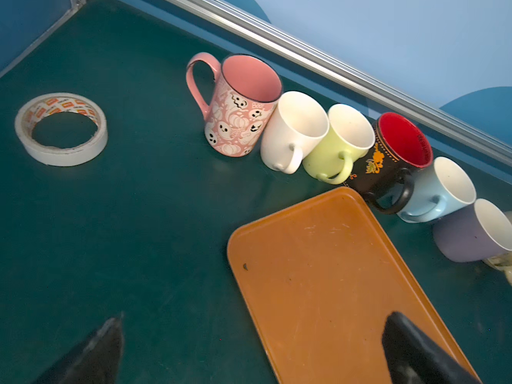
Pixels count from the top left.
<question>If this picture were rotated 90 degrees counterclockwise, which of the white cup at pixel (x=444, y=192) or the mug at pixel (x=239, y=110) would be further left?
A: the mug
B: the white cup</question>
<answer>A: the mug</answer>
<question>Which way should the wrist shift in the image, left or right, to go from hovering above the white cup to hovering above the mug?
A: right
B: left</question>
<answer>B: left</answer>
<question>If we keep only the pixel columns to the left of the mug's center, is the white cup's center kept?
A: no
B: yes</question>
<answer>A: no</answer>
